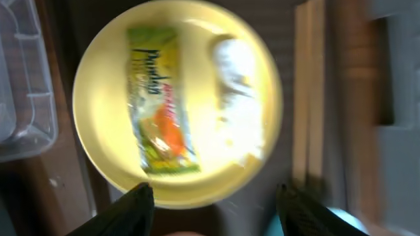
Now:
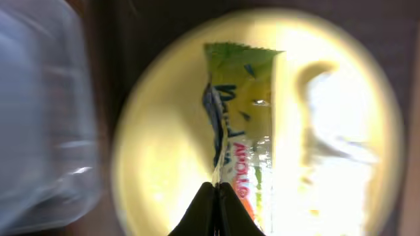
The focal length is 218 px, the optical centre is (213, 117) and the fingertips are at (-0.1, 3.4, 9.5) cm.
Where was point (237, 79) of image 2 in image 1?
[158, 46]
